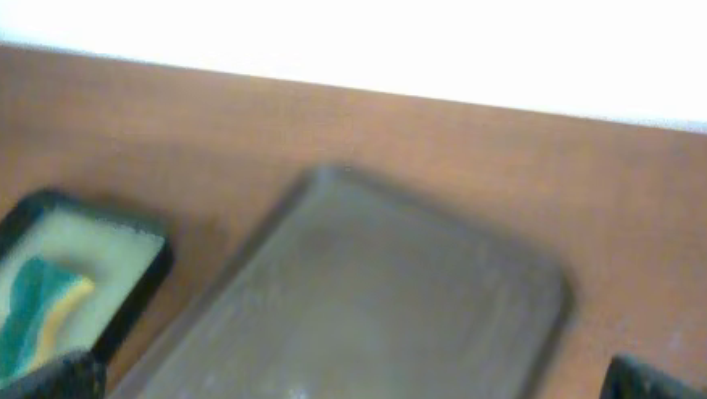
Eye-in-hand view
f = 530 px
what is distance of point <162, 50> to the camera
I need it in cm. Approx. 74.1 centimetres.
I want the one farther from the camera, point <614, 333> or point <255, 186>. Point <255, 186>.
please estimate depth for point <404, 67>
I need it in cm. Approx. 64.9 centimetres.
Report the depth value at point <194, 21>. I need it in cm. Approx. 68.2 centimetres.
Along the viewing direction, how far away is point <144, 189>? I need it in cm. Approx. 60.1 centimetres.
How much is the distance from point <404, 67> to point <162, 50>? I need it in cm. Approx. 35.3 centimetres.
